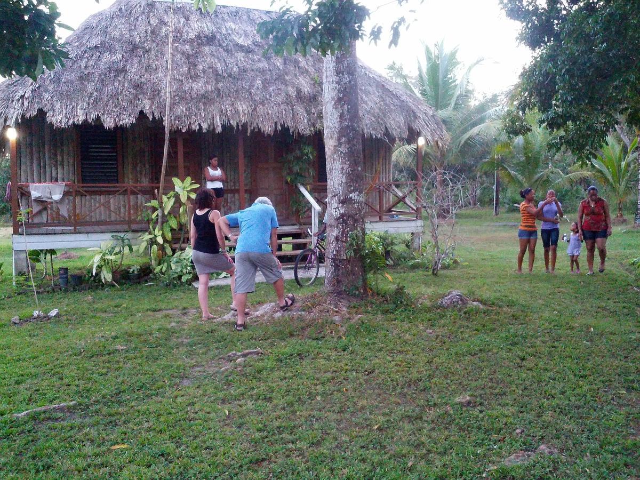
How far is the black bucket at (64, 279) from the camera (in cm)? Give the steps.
Edge pixels: (63, 267), (63, 288)
Physical size: about 34.6 cm
Size in pixels = 288 - 267 = 21 px
Focal length: about 580 px
Depth = focal length * physical size / size in pixels = 580 * 34.6 / 21 = 955.6 cm
